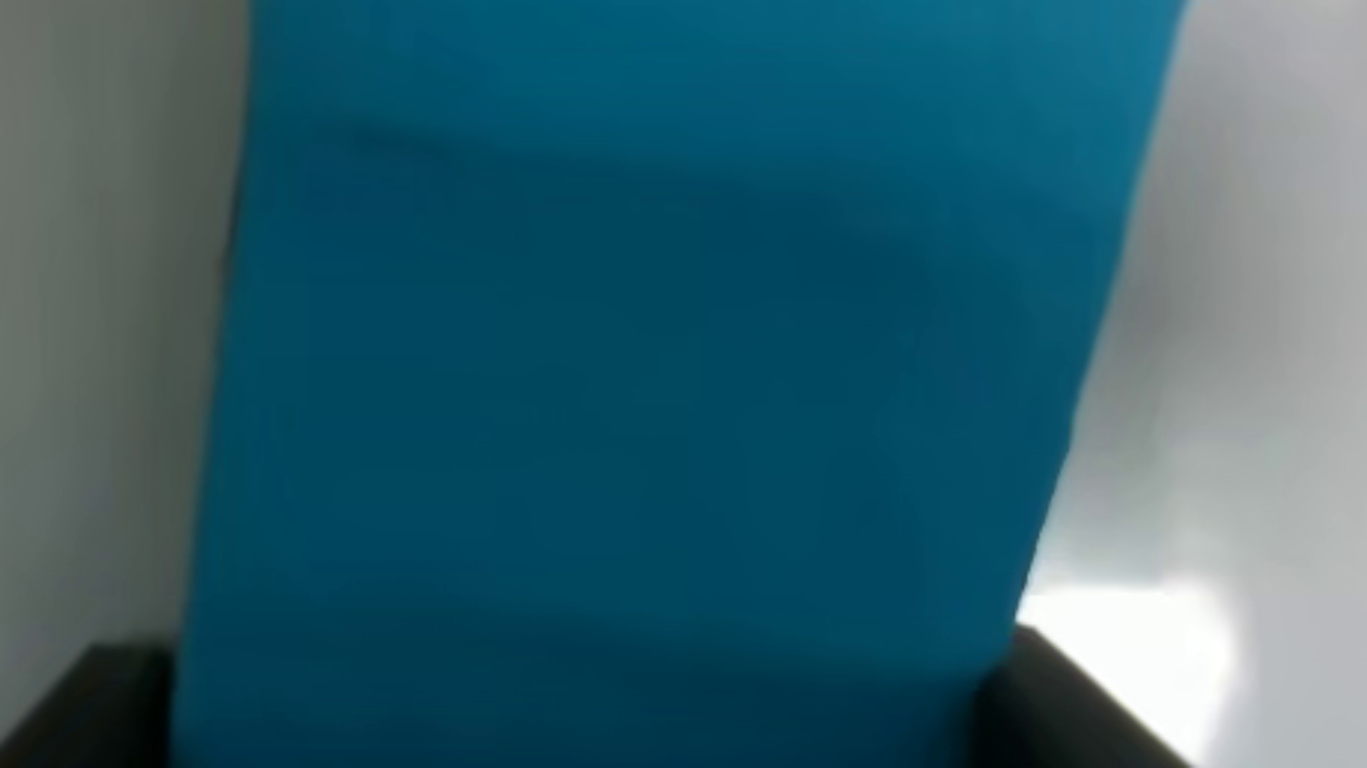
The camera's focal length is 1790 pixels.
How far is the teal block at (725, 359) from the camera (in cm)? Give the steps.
Actual span ≈ 5.0 cm
Opposite edges: (224, 310), (1077, 395)
Span in the image = √((1077 - 224)² + (395 - 310)²) = 857 px
Depth = focal length × actual span / span in the image = 1790 × 5.0 / 857 = 10.4 cm
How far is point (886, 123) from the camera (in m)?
0.10
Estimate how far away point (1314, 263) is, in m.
0.12
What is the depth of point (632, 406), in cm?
10.5
